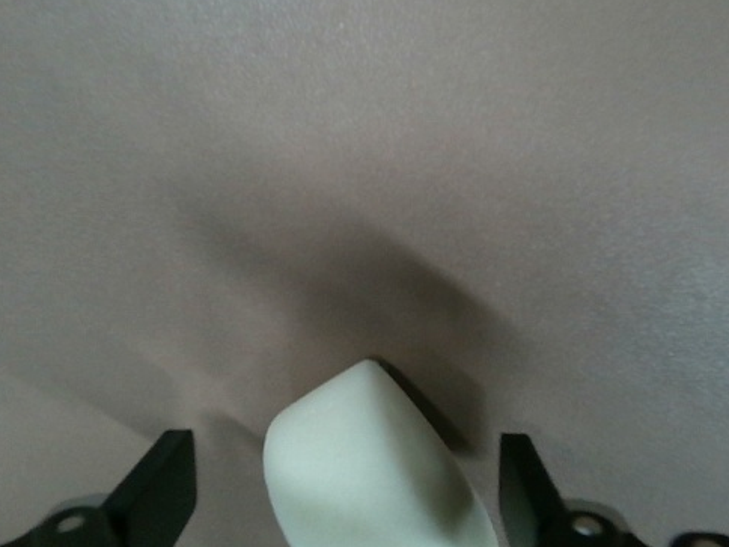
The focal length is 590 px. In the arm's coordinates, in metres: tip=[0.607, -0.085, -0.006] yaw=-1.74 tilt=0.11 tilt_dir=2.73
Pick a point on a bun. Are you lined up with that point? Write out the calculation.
Bun: pixel (378, 511)
Where the gripper would land: (346, 472)
Gap right in the image ≈ 0.011 m
Gap up in the image ≈ 0.009 m (as if seen from straight overhead; perspective puts the point's pixel below the landing spot)
Image right, in the arm's axes = (cos(yaw), sin(yaw)) = (cos(-1.74), sin(-1.74)) = (-0.168, -0.986)
Image up, in the arm's axes = (-sin(yaw), cos(yaw)) = (0.986, -0.168)
Move = gap right * image right + gap up * image up = 0.011 * (-0.168, -0.986) + 0.009 * (0.986, -0.168) = (0.007, -0.012) m
Target = tip + move = (0.607, -0.085) + (0.007, -0.012) = (0.614, -0.097) m
Distance to move = sqrt(0.007^2 + (-0.012)^2) = 0.014 m
Lined up (within 0.02 m)? 0.014 < 0.02, so yes
